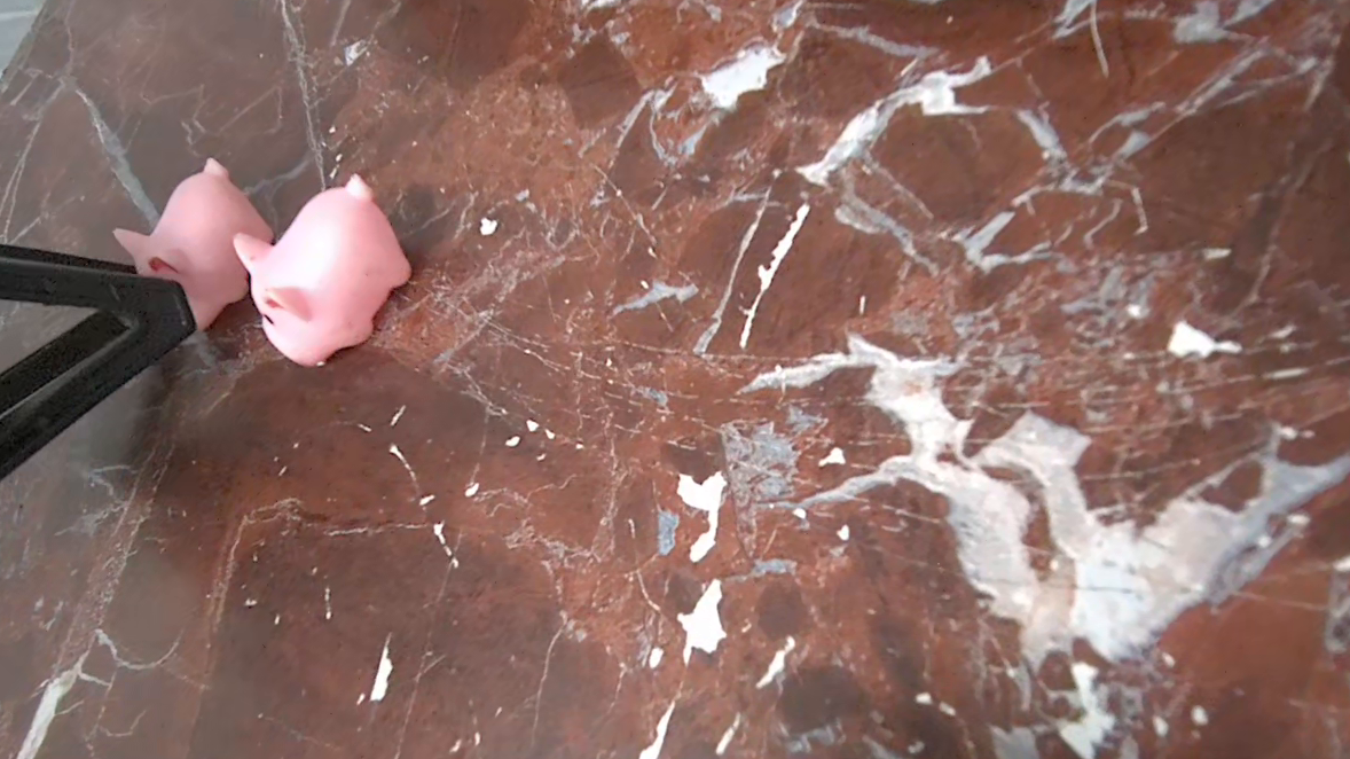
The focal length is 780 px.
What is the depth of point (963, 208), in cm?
15.1
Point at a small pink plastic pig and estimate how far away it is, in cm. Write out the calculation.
Pixel: (324, 279)
Edges: (260, 309), (396, 239)
Size in pixels = √((396 - 260)² + (309 - 239)²) = 153 px
True size ≈ 3.9 cm
Distance = focal length · true size / size in pixels = 780 · 3.9 / 153 = 19.9 cm
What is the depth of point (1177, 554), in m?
0.116
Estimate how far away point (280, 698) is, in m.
0.192
